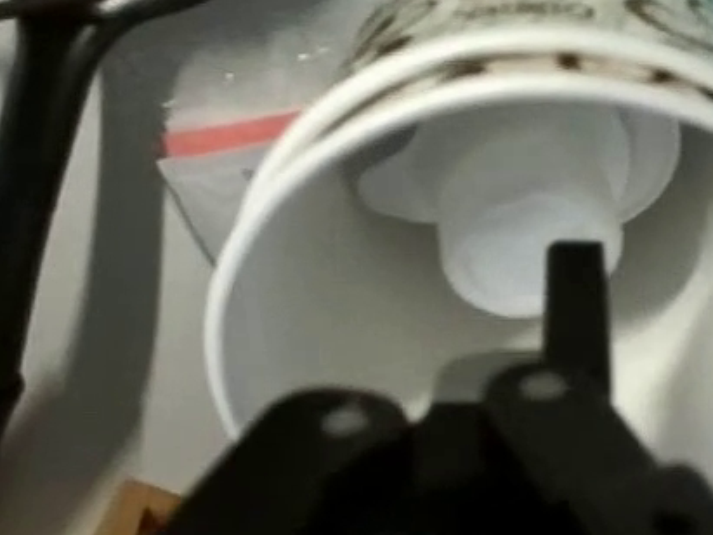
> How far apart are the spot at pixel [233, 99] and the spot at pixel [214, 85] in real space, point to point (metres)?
Estimated: 0.005m.
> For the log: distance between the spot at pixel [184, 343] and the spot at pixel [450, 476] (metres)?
Roughly 0.219m in a straight line.
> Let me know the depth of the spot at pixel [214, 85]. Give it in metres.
Close to 0.286m.
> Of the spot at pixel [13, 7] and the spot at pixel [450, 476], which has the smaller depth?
The spot at pixel [450, 476], I think.
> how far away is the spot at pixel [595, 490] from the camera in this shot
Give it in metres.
0.101m.
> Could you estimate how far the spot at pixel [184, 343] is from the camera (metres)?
It's about 0.333m away.
